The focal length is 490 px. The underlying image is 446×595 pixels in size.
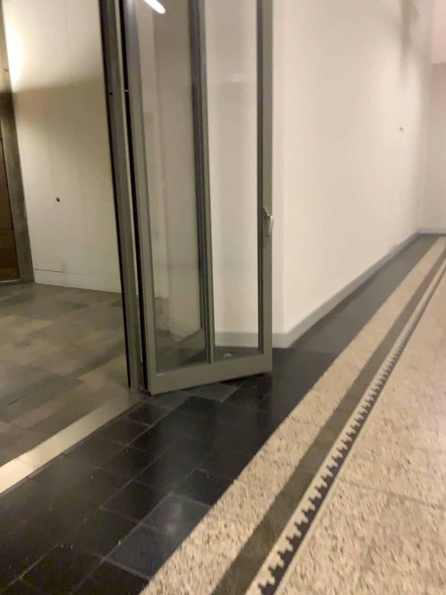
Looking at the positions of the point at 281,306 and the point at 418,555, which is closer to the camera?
the point at 418,555

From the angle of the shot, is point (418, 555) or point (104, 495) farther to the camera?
point (104, 495)

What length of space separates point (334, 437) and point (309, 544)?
29.2 inches

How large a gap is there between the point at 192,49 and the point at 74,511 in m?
2.33

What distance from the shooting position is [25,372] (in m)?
3.34

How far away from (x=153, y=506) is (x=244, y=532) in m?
0.38

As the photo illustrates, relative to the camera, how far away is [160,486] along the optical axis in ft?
6.86

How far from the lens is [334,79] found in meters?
4.34

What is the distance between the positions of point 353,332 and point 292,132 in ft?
5.33

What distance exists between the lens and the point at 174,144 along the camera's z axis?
11.6 ft

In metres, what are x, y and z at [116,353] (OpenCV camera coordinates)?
(-0.78, 0.46, 3.66)

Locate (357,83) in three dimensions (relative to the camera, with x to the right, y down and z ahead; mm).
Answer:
(1333, -2036, 4855)

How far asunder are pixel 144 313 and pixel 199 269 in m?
0.43

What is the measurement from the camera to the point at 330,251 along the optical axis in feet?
15.0

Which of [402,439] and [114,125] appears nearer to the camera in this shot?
[402,439]

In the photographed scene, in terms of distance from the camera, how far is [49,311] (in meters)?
4.83

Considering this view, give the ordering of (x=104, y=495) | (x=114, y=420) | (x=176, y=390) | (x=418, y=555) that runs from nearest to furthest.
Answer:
(x=418, y=555)
(x=104, y=495)
(x=114, y=420)
(x=176, y=390)

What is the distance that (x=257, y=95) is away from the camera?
122 inches

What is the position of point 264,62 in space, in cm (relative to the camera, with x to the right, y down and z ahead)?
(27, -146, 315)

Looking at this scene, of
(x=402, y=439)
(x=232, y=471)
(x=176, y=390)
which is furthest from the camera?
(x=176, y=390)

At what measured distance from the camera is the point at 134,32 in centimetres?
254

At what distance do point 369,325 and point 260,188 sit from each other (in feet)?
5.73

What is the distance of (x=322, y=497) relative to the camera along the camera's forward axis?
200cm
